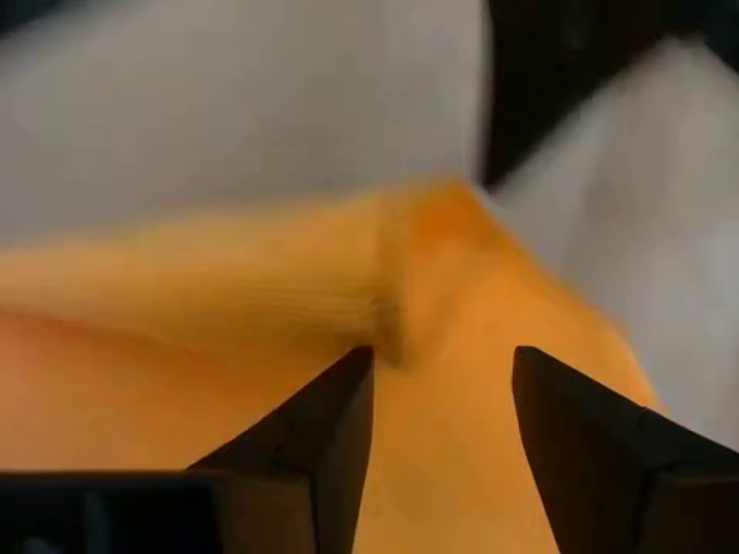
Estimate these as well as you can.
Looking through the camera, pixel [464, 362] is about 15.4 centimetres away.
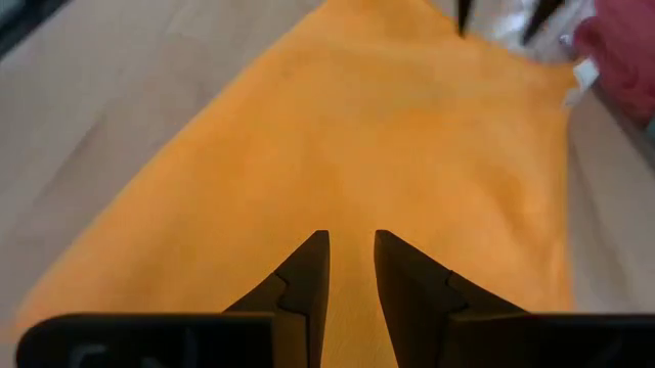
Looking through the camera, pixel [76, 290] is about 11.6 centimetres away.
